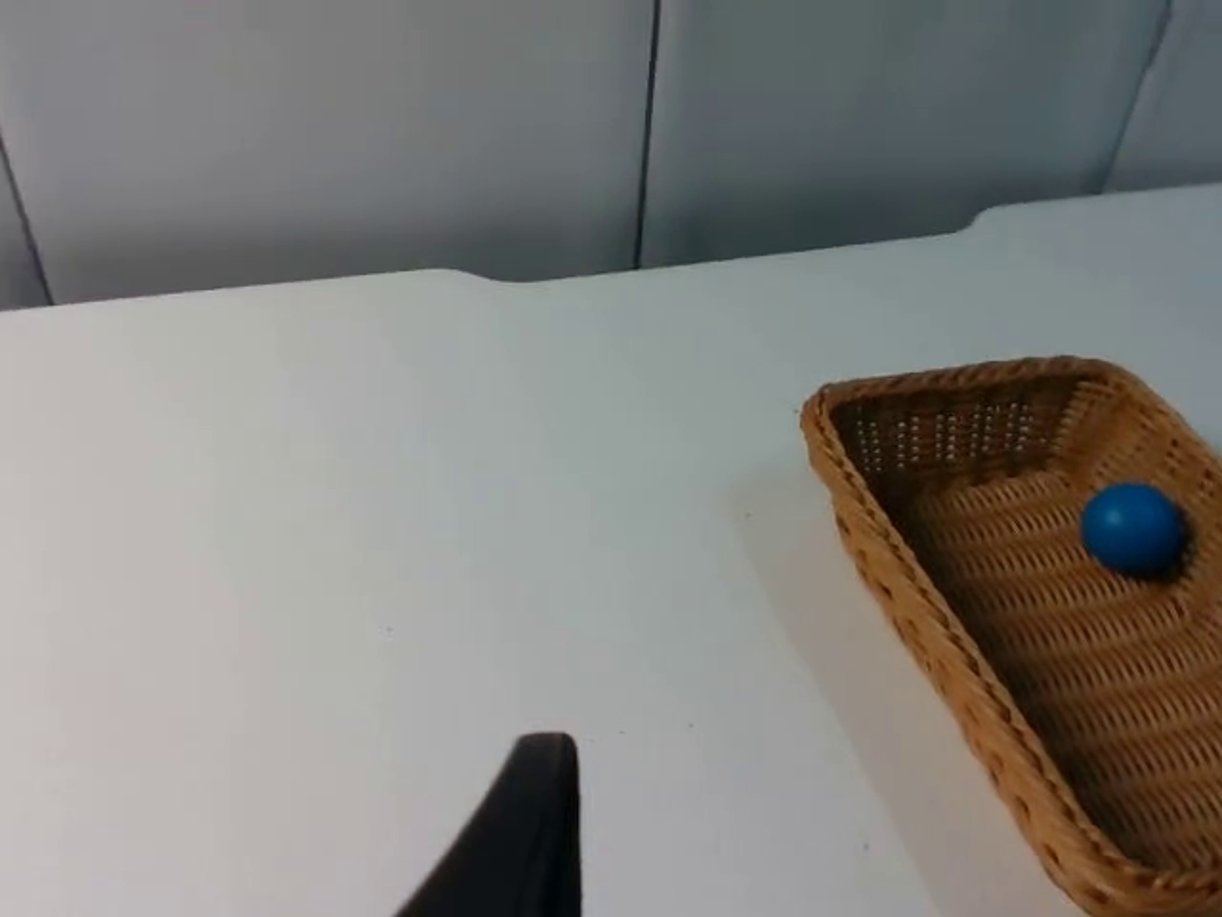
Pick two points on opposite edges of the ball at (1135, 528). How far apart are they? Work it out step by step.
Real span: about 4.6 cm
Endpoints: (1135, 484), (1135, 577)
Span in pixels = 577 - 484 = 93 px
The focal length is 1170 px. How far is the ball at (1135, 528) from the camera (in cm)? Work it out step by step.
Depth = focal length * real span / span in pixels = 1170 * 4.6 / 93 = 57.9 cm
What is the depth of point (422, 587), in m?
0.57
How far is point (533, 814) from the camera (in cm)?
9.5
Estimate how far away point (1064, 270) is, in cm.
83.8
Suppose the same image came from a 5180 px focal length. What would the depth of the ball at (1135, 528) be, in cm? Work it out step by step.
Depth = focal length * real span / span in pixels = 5180 * 4.6 / 93 = 256.2 cm
